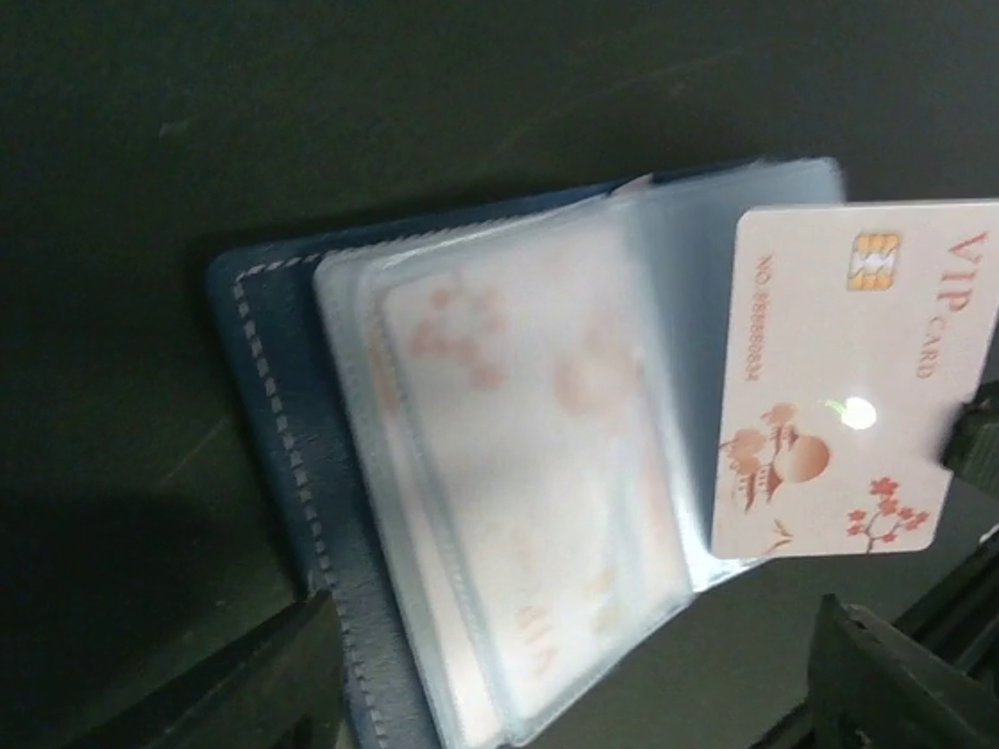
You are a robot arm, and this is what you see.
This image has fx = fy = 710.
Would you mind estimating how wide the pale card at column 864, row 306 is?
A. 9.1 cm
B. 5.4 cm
B.
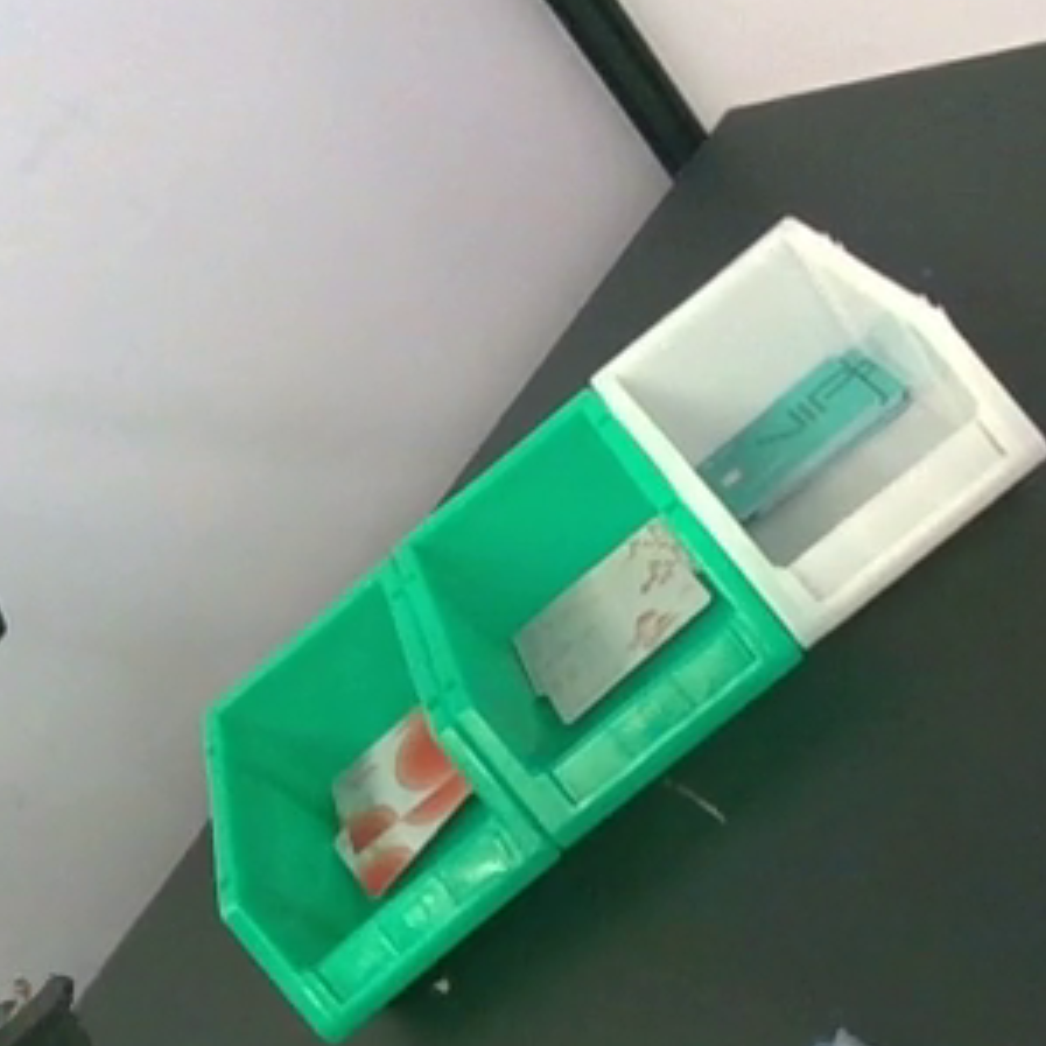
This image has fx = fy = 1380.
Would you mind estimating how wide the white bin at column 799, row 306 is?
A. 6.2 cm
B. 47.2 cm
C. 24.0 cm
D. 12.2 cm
D.
